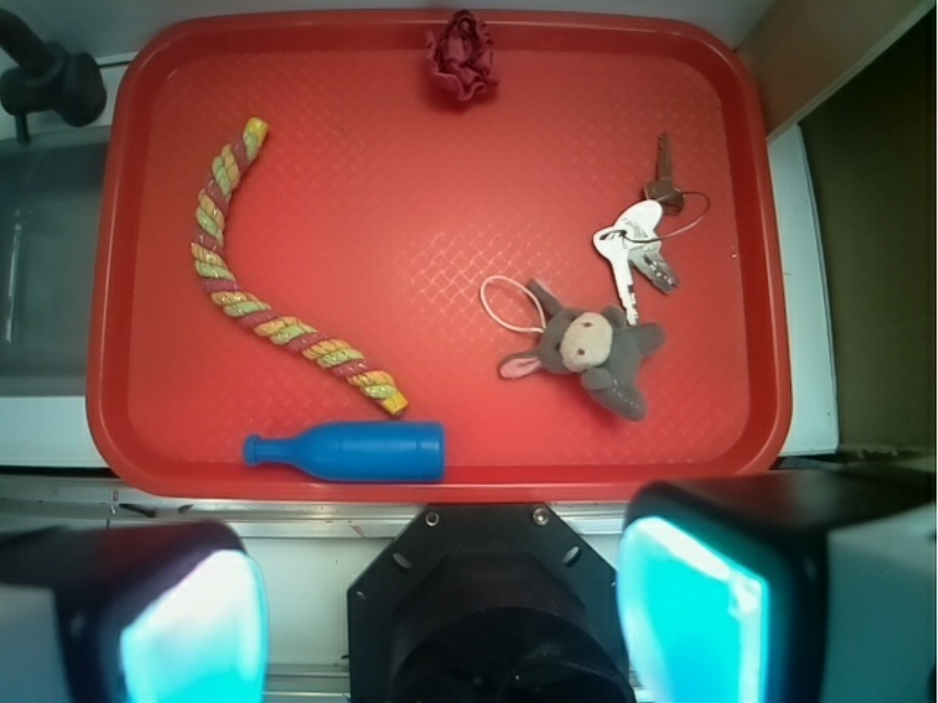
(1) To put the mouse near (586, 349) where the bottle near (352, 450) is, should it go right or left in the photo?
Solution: left
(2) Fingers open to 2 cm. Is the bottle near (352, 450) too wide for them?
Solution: yes
